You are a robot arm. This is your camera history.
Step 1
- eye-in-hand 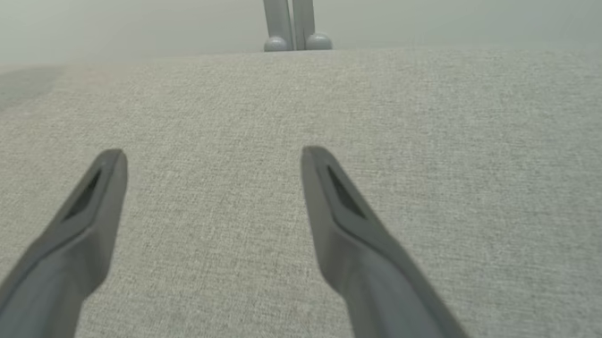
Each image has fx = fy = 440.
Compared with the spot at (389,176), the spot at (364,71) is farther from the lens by 106 mm.
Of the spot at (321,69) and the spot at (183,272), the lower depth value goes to the spot at (183,272).
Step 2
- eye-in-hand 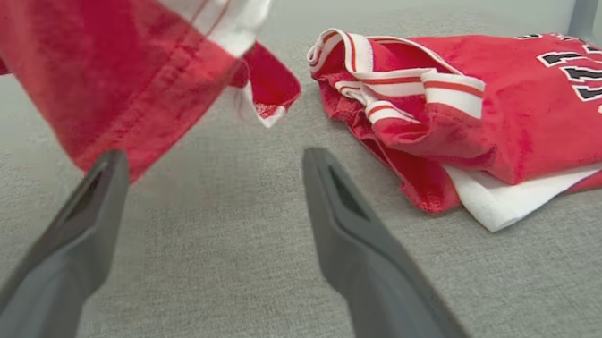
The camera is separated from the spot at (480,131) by 234 mm.
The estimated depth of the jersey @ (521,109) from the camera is 286 mm.
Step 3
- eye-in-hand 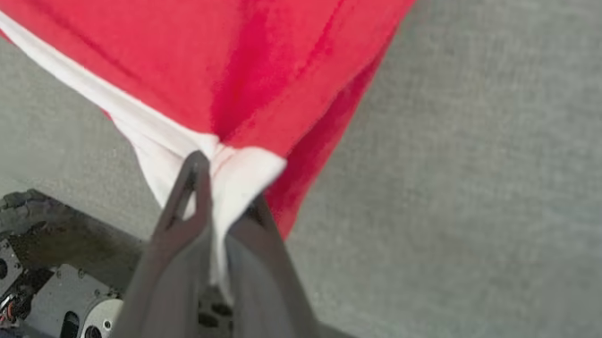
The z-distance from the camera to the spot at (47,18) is 141 mm.
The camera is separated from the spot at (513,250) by 142 mm.
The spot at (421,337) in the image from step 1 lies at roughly 71 mm from the camera.
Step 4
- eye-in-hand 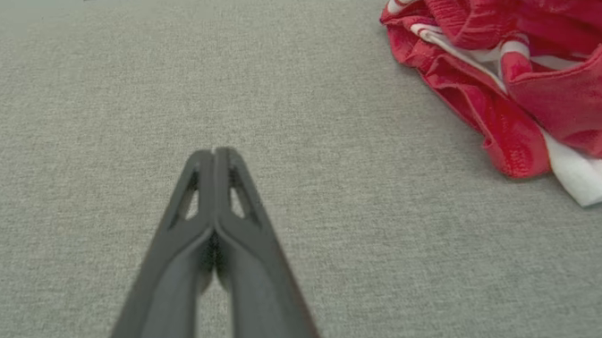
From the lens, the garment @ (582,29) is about 214 mm away.
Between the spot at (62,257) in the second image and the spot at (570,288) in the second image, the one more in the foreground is the spot at (62,257) in the second image.
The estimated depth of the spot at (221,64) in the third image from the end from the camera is 112 mm.
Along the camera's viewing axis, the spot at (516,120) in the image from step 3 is 136 mm out.
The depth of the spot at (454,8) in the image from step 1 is 665 mm.
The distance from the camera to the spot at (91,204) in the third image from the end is 83 mm.
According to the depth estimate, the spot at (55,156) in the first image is 300 mm from the camera.
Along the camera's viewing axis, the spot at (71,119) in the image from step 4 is 252 mm out.
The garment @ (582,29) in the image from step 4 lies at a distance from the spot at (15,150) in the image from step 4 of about 294 mm.
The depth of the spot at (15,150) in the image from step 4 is 233 mm.
